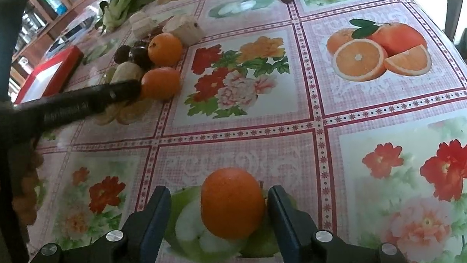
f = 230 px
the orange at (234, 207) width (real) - 31 mm
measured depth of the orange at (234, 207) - 104 mm
